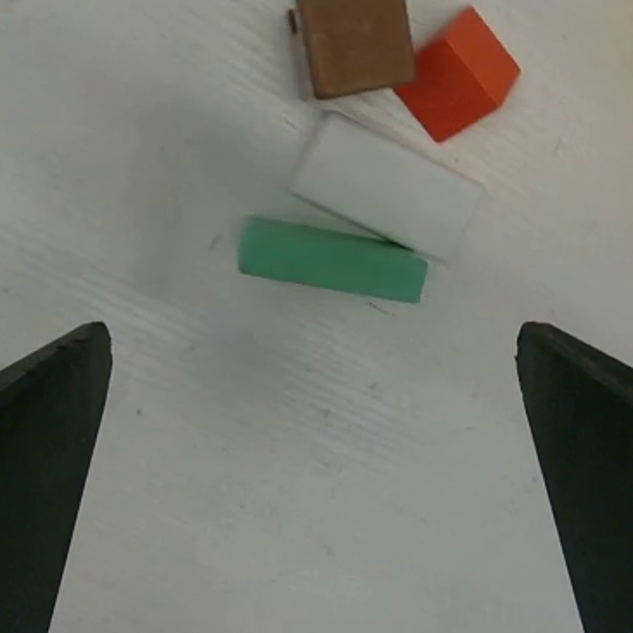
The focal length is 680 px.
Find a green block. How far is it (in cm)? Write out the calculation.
Pixel: (332, 258)
Edges: (238, 243), (424, 275)
Span in the image = sqrt((424 - 238)**2 + (275 - 243)**2) = 189 px
True span ~ 5.9 cm
Distance = focal length * true span / span in the image = 680 * 5.9 / 189 = 21.2 cm
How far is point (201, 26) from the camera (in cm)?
21.9
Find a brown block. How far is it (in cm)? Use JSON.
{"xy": [355, 35], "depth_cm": 18.2}
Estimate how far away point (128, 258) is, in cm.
23.1
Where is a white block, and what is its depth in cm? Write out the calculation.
Pixel: (386, 187)
Edges: (308, 149), (466, 228)
Span in the image = sqrt((466 - 308)**2 + (228 - 149)**2) = 177 px
True span ~ 6.1 cm
Distance = focal length * true span / span in the image = 680 * 6.1 / 177 = 23.4 cm
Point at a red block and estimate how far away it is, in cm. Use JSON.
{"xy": [457, 75], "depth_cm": 21.7}
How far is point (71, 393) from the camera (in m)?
0.126
